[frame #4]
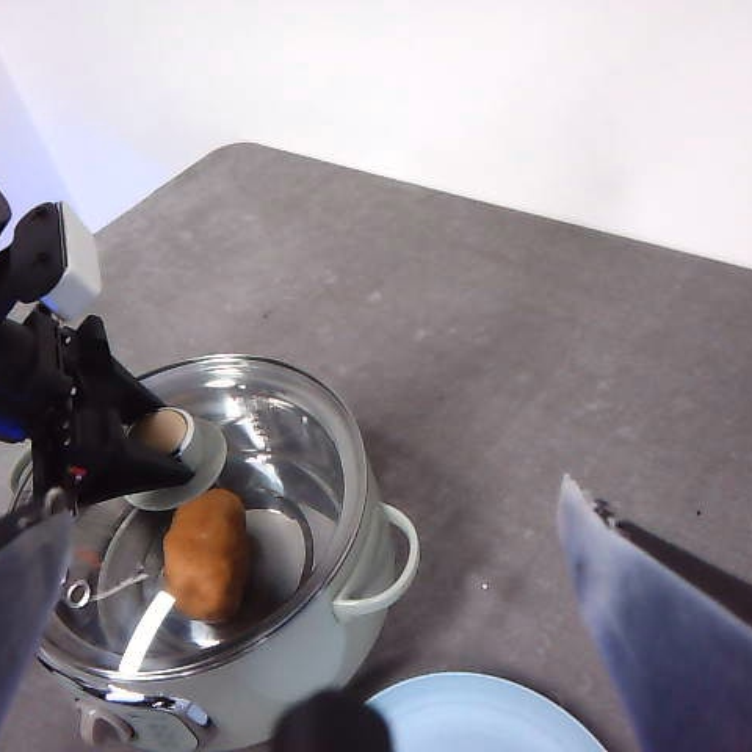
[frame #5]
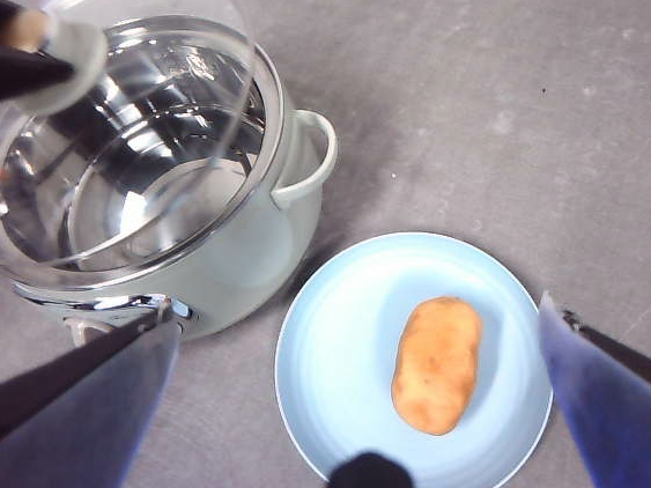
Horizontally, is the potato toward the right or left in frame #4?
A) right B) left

B

